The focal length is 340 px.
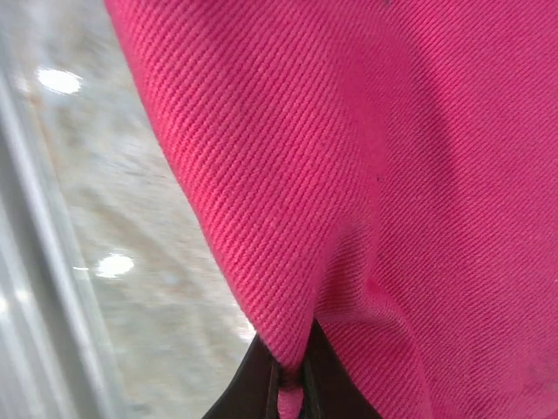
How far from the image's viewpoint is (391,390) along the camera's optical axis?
0.104 meters

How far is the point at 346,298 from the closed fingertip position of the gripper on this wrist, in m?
0.022

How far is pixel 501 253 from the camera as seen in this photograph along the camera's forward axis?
130mm

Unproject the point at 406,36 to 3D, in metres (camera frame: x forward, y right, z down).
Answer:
(0.125, 0.046, -0.064)

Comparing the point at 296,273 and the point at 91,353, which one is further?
the point at 91,353

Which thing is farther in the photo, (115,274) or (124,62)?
(115,274)

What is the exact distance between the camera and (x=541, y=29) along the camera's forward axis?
0.123m

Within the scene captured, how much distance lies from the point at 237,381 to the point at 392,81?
4.33 inches

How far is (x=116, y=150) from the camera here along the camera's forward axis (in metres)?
0.177

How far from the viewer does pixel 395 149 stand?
12.6 centimetres

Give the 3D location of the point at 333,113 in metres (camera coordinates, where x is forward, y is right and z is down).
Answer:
(0.087, 0.013, -0.024)

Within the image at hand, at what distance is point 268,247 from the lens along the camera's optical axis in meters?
0.077

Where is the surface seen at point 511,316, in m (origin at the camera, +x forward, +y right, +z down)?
(0.132, 0.089, 0.041)

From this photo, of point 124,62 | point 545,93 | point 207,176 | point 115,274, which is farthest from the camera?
point 115,274

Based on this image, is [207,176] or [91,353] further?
[91,353]

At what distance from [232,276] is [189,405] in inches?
6.15

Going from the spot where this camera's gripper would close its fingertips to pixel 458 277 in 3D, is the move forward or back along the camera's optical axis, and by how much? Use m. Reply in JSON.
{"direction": "forward", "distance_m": 0.036}

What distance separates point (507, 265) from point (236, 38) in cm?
12.6

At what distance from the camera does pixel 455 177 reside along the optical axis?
0.421 ft

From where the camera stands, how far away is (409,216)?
5.08 inches

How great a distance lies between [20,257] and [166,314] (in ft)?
0.338

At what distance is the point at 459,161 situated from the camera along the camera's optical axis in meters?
0.128

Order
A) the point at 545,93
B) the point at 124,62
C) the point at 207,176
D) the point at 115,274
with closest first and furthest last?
the point at 207,176, the point at 545,93, the point at 124,62, the point at 115,274

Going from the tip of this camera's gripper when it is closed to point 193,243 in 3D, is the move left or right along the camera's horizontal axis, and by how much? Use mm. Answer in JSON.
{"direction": "left", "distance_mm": 47}

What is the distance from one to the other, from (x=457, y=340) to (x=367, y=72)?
0.345 feet

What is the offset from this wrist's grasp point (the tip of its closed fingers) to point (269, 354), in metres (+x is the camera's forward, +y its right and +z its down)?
(-0.024, -0.005, -0.005)

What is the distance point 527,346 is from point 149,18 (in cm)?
16.9
